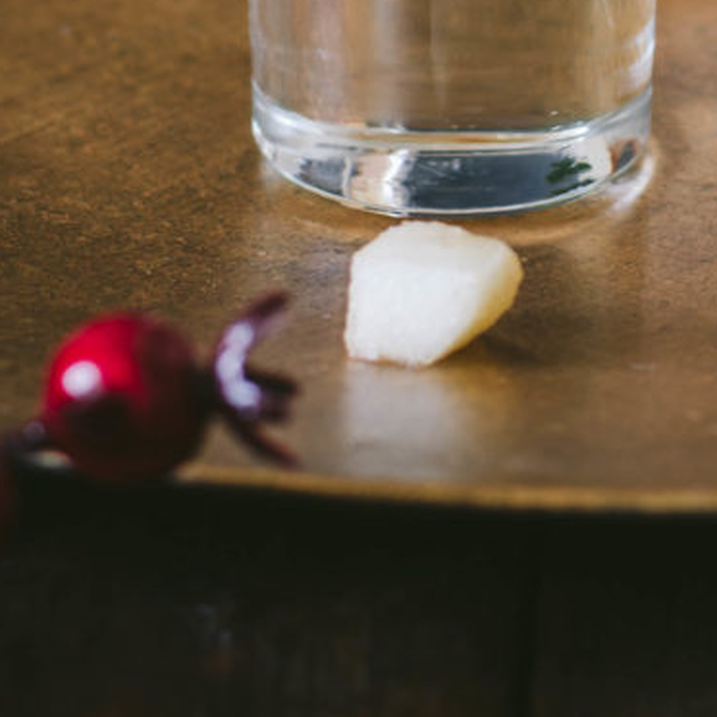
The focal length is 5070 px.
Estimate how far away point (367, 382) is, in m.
0.40
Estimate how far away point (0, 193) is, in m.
0.43
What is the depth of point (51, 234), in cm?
42.5
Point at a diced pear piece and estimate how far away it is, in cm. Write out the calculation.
Location: (426, 293)
Opposite edges: (344, 328), (515, 255)
Size in pixels = sqrt((515 - 344)^2 + (328 - 255)^2) = 186 px
True size ≈ 1.5 cm
Distance from the camera = focal length * true size / size in pixels = 5070 * 1.5 / 186 = 40.9 cm
